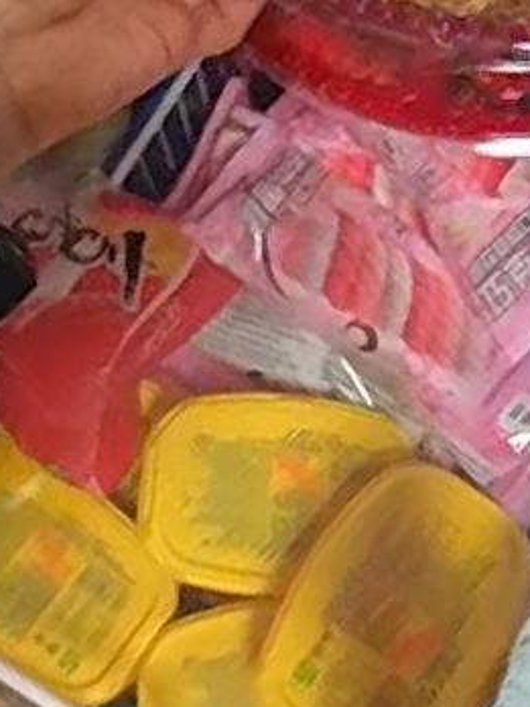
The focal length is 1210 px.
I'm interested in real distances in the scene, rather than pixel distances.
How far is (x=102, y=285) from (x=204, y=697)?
0.597ft

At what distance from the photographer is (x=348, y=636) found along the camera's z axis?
1.631 feet

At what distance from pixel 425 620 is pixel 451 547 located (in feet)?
0.104

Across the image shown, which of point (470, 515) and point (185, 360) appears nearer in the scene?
point (470, 515)

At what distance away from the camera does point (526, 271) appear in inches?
20.88

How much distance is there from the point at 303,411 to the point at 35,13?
0.255 metres

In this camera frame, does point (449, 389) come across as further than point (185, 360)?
No

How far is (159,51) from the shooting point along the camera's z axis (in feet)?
1.259

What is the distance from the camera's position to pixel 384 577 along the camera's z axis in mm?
507

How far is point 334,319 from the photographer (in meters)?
0.531

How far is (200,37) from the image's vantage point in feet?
1.314

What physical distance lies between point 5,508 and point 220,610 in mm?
107

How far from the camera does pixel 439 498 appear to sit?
51.7 centimetres

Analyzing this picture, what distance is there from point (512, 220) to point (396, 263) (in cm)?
5.5

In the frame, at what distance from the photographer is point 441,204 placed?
0.543 meters

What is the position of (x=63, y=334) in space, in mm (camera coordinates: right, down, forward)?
(-84, -9, 513)

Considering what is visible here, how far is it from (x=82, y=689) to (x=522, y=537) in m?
0.201

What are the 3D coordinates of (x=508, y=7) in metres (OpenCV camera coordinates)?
(0.080, -0.114, 0.387)

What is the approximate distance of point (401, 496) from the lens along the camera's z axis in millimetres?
516

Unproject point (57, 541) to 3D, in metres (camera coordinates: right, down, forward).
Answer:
(-0.092, 0.083, 0.557)
